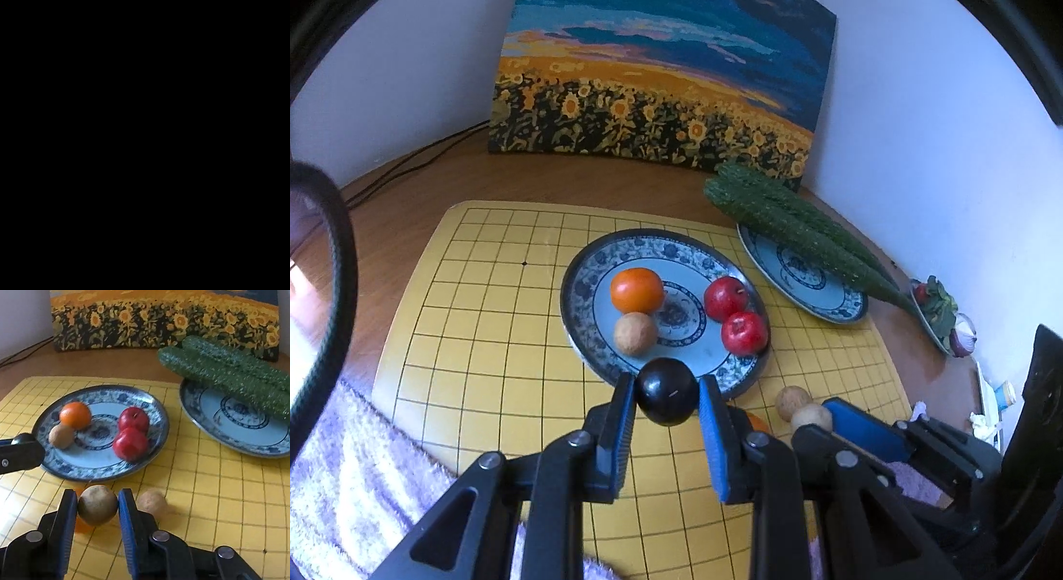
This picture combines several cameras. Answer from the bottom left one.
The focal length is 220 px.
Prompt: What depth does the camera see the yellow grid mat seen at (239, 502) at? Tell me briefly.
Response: The depth of the yellow grid mat seen at (239, 502) is 172 millimeters.

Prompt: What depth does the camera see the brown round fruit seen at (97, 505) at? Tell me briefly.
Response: The depth of the brown round fruit seen at (97, 505) is 112 millimeters.

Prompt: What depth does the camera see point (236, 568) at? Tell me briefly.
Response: The depth of point (236, 568) is 63 millimeters.

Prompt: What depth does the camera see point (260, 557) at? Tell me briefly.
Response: The depth of point (260, 557) is 135 millimeters.

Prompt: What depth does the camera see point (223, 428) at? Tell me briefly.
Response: The depth of point (223, 428) is 230 millimeters.

